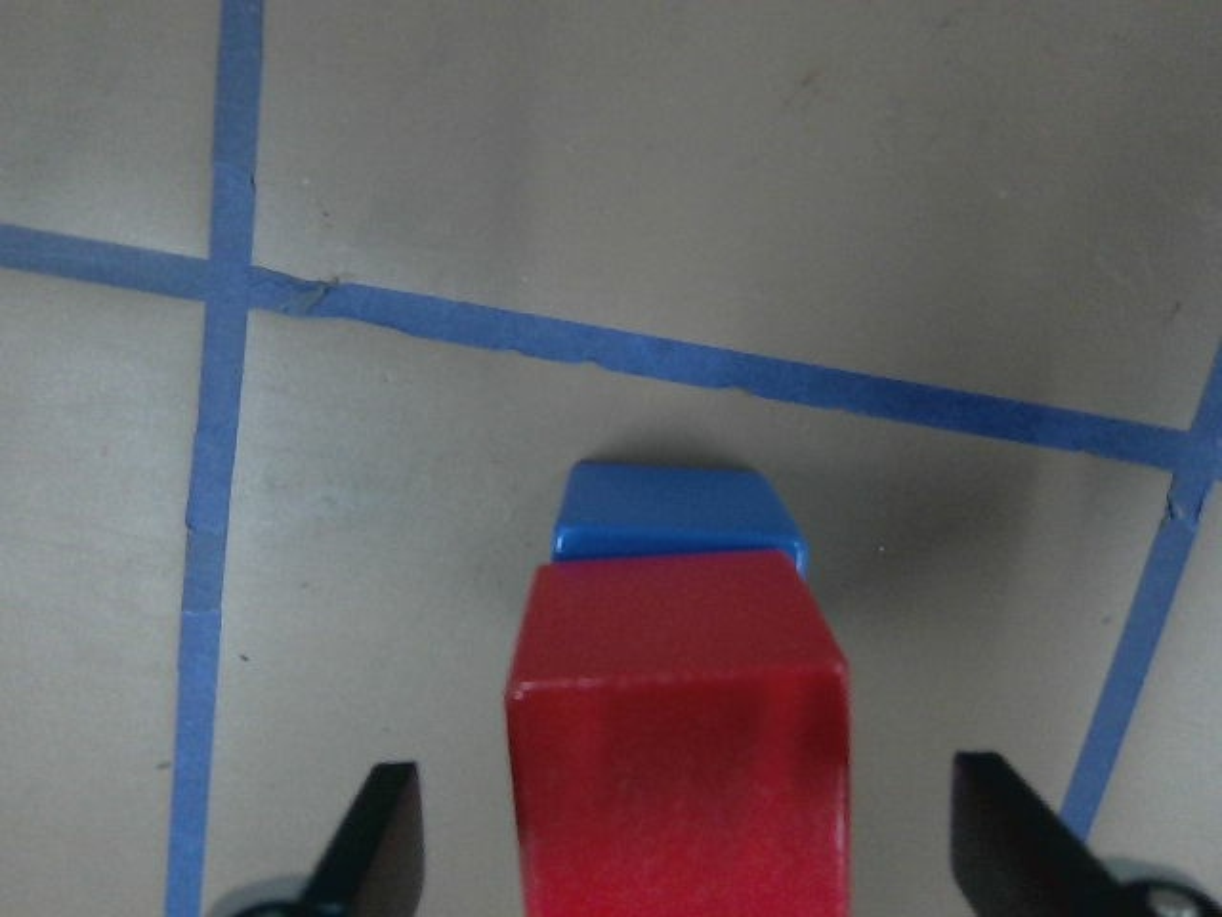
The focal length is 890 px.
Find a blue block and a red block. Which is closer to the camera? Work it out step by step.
Blue block: at (625, 511), depth ≈ 18.2 cm
Red block: at (676, 696), depth ≈ 12.9 cm
Comparison: 12.9 < 18.2
Closer to the camera: red block
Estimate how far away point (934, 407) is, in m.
0.212
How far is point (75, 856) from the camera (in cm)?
24.7
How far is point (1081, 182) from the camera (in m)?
0.199
